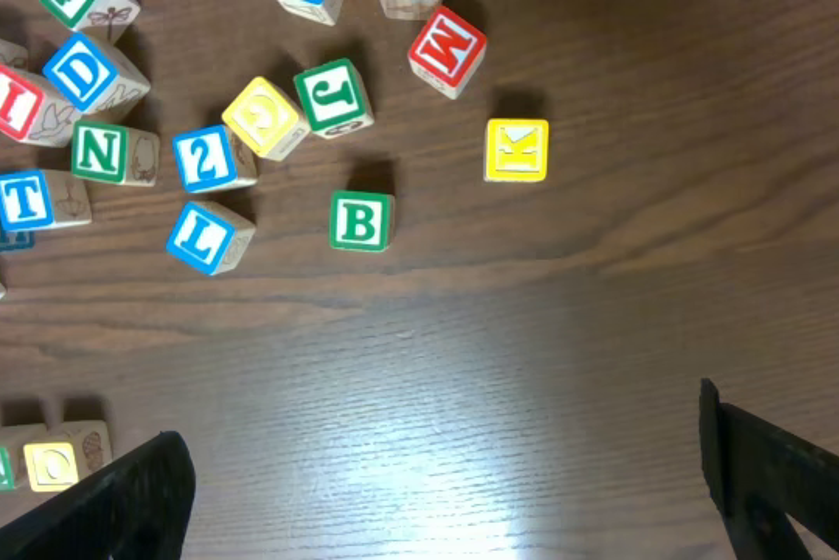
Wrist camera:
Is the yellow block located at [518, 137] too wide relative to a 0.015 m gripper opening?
yes
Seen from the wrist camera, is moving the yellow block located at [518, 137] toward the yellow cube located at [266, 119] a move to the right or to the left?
left
